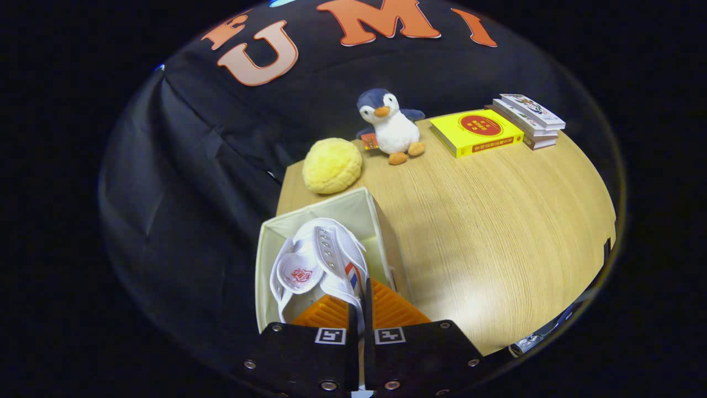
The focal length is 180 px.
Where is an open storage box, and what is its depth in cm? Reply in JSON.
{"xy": [354, 212], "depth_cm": 27.4}
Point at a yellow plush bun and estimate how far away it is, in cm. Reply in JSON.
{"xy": [332, 165], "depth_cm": 40.5}
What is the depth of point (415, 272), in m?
0.30
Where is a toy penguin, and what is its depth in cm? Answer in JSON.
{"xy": [391, 126], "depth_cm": 39.7}
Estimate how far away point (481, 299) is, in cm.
22.1
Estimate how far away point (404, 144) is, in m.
0.42
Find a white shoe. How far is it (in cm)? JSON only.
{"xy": [320, 259], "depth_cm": 12.9}
